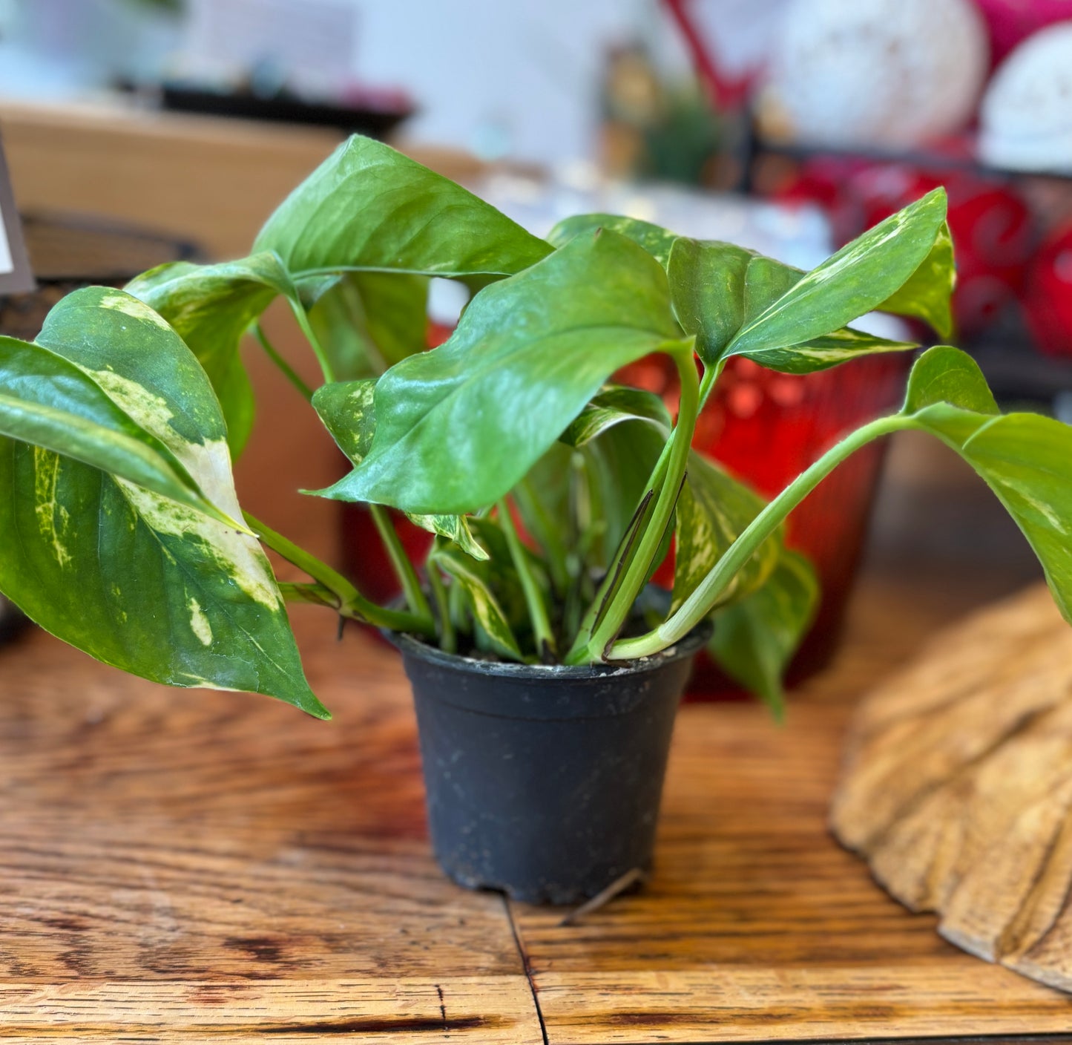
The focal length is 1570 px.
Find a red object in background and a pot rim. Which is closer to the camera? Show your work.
Red object in background: at (753, 452), depth ≈ 73.9 cm
Pot rim: at (551, 672), depth ≈ 51.9 cm
Depths: 51.9 < 73.9
Answer: pot rim
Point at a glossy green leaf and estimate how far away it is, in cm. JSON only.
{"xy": [511, 377], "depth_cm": 42.0}
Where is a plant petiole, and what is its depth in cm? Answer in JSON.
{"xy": [749, 545], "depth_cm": 47.6}
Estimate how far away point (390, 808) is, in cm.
63.6
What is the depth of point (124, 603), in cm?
47.5
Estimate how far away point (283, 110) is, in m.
0.918
